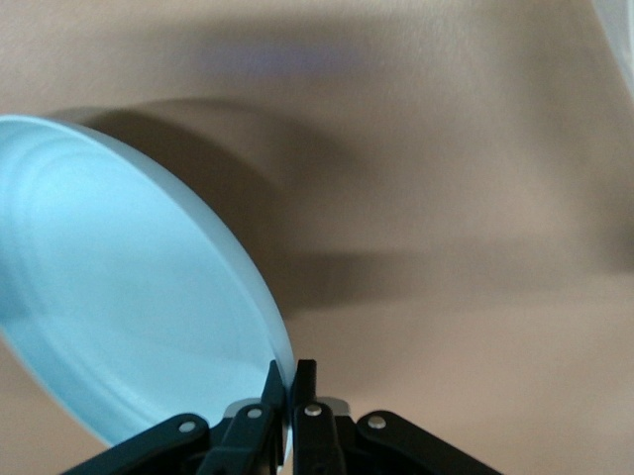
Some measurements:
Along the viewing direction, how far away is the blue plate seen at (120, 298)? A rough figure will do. 7 in.
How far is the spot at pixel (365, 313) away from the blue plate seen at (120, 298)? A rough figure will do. The distance is about 5 in.
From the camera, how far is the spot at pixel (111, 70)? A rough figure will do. The camera is 7 in from the spot at pixel (111, 70).
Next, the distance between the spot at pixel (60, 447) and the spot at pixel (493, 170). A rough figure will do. Approximately 14 in.
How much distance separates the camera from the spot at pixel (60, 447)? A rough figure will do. About 12 in from the camera.
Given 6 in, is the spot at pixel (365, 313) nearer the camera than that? Nope.
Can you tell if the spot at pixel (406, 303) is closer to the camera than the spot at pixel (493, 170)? Nope.
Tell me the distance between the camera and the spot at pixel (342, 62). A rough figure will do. 6 in.
